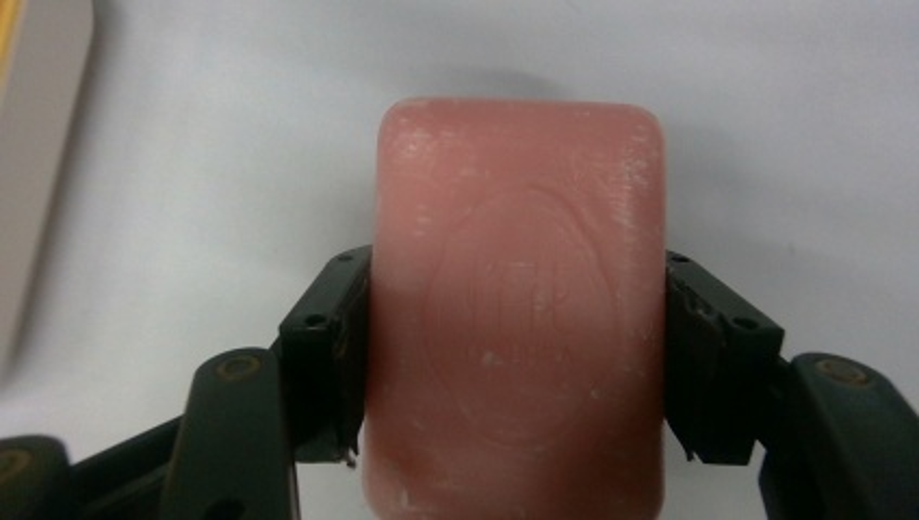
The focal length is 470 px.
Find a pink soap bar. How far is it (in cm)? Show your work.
Location: (514, 384)
Edges: (371, 309), (662, 309)
Apparent span = 662 - 371 = 291 px
Real span ≈ 4.5 cm
Depth = focal length * real span / apparent span = 470 * 4.5 / 291 = 7.3 cm
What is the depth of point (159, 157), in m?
0.132
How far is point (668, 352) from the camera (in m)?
0.077
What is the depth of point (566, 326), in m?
0.068
